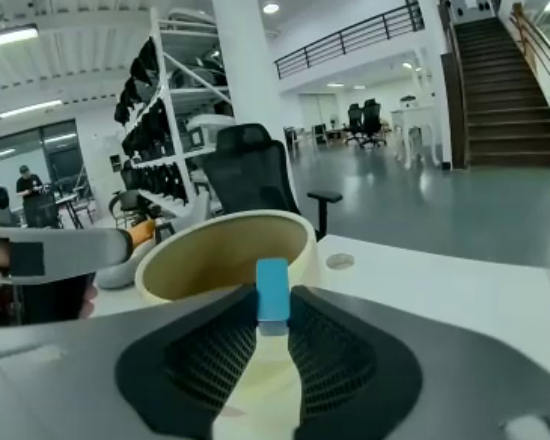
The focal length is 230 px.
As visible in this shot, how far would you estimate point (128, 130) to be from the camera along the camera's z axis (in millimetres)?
2340

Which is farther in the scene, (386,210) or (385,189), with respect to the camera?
(385,189)

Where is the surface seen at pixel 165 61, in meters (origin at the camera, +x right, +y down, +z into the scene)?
(-0.712, -0.974, 1.134)

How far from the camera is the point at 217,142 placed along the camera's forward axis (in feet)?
3.94

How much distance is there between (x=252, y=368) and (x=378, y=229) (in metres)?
1.65

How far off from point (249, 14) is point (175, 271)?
165.7 centimetres

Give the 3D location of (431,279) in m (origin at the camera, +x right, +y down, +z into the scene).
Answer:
(0.258, 0.108, 0.340)

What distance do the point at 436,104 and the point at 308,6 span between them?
5527 millimetres

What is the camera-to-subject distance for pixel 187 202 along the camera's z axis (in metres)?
1.47

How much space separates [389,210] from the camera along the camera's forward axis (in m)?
1.82

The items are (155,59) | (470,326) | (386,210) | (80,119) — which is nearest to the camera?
(470,326)

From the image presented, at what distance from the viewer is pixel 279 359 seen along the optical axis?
0.17m

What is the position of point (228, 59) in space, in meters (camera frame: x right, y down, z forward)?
(-0.319, -1.047, 1.254)

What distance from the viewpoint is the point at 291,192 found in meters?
1.38

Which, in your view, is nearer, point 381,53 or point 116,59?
point 116,59

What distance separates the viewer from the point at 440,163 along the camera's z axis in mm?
2247

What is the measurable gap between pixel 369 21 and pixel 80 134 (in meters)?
7.33

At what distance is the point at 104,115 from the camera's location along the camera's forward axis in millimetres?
3889

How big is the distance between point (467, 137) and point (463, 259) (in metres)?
2.65

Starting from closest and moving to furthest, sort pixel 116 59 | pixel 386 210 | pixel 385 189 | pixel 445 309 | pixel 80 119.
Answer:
1. pixel 445 309
2. pixel 386 210
3. pixel 385 189
4. pixel 116 59
5. pixel 80 119

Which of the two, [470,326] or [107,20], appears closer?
[470,326]

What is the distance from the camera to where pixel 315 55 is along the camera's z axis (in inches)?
206.01

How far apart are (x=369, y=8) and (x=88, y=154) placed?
750.9 centimetres
